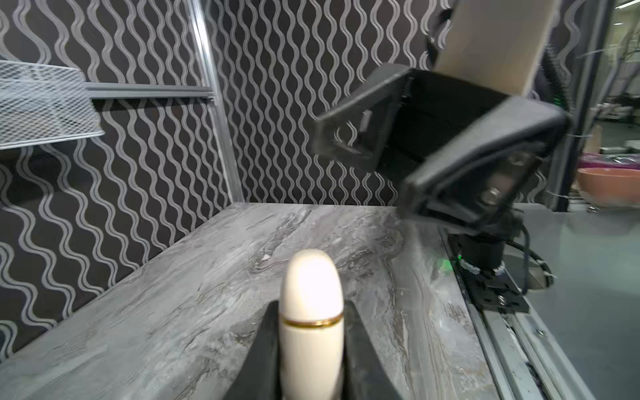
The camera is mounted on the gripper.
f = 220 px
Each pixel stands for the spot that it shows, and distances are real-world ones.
How far is point (340,40) from point (295,247)?
Answer:
54.9 centimetres
Tell me how far into the scene point (495,356) sits, measured from the camera.
Answer:
28.8 centimetres
Quick one: depth of point (355,334)?
Answer:
7.3 centimetres
More than 30 centimetres between the camera and point (340,40)? Return a boolean.
Answer:
True
